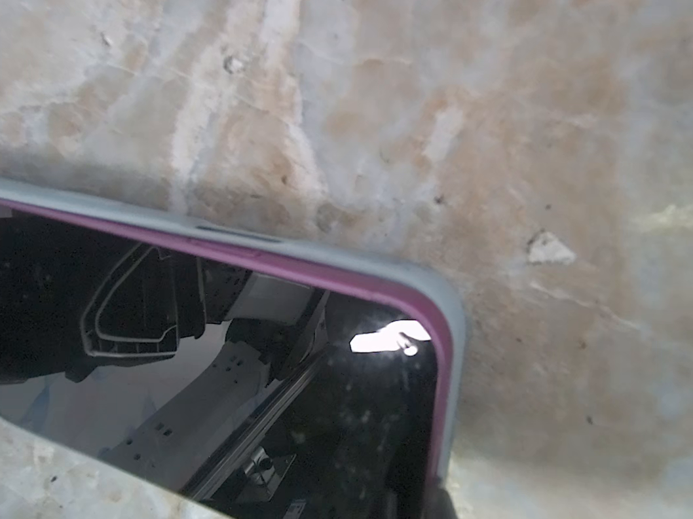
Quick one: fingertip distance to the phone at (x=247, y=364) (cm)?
4.7 centimetres
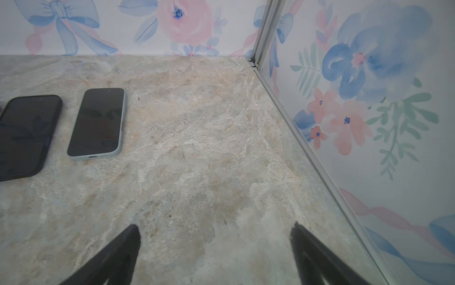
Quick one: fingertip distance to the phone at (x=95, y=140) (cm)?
25.5 centimetres
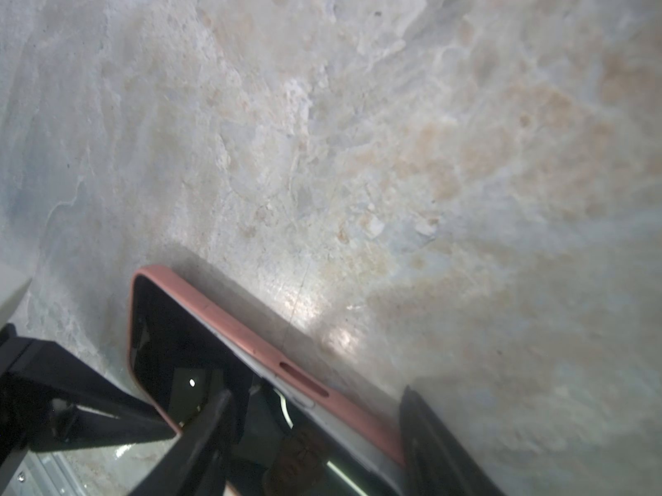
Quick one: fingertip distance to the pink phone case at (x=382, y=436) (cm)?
2.5 centimetres
